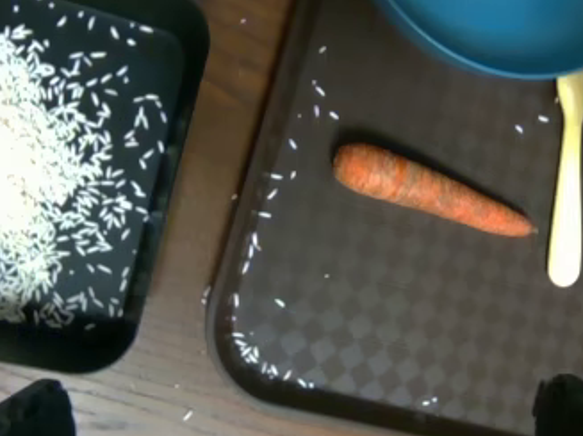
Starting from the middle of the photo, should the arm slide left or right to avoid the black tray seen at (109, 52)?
Right.
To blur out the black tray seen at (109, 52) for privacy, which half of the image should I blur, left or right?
Left.
